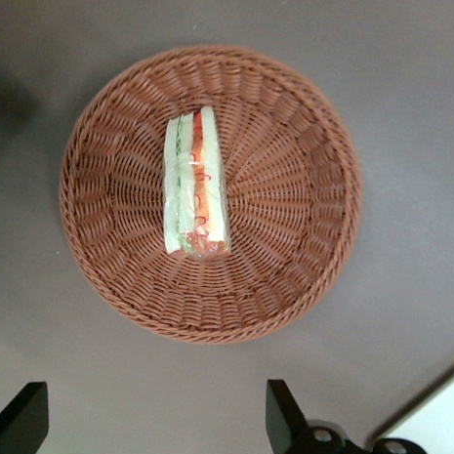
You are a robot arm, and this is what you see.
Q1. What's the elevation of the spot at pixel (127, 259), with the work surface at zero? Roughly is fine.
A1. 17 mm

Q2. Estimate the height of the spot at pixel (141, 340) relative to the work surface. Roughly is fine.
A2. 0 mm

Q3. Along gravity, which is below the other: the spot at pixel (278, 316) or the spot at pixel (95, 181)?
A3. the spot at pixel (95, 181)

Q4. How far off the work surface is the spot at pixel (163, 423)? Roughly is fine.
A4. 0 mm

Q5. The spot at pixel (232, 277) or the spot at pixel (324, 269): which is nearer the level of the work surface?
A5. the spot at pixel (232, 277)

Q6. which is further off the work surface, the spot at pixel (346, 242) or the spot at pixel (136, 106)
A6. the spot at pixel (346, 242)

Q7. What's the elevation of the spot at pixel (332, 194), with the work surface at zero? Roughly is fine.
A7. 40 mm

